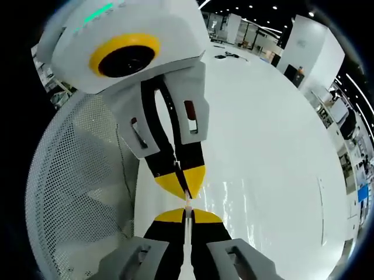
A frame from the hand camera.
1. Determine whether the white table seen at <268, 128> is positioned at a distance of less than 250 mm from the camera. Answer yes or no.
No
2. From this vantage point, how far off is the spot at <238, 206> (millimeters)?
About 203 mm from the camera.
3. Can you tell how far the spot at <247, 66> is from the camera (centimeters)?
About 65.1 cm.
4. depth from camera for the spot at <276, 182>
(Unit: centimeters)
Depth: 23.5 cm.
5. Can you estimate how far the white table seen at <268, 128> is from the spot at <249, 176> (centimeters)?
Straight line: 19.6 cm.
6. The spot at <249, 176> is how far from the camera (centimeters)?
23.7 cm, roughly.
